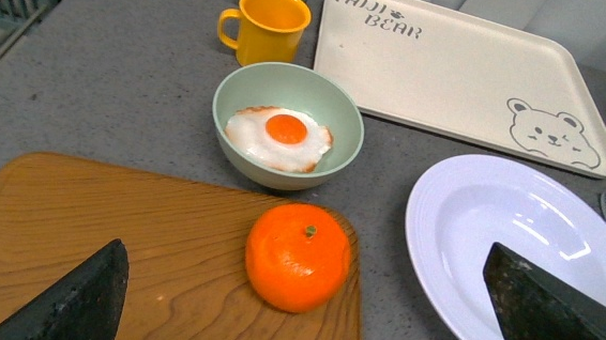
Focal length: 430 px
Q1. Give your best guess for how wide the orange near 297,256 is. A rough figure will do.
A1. About 73 mm

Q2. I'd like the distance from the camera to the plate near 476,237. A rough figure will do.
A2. About 393 mm

